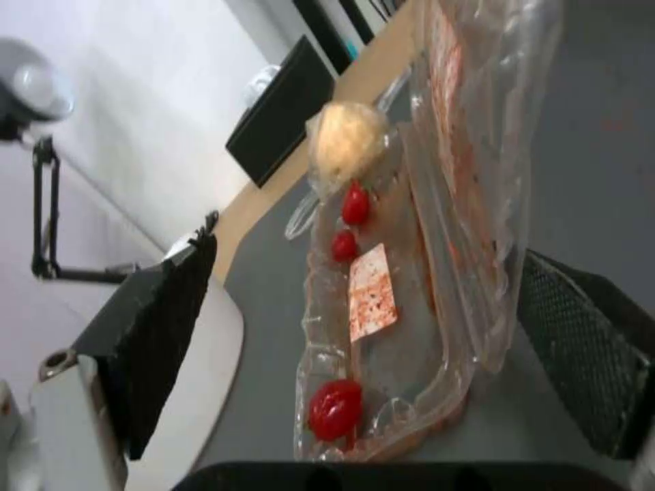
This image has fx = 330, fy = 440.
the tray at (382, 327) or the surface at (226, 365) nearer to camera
the tray at (382, 327)
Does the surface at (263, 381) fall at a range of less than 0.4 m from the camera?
yes
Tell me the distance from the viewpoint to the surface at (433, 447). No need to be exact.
15 cm
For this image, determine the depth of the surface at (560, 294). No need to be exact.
9 cm
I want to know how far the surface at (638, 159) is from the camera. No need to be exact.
15 cm
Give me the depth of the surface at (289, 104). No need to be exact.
60 cm
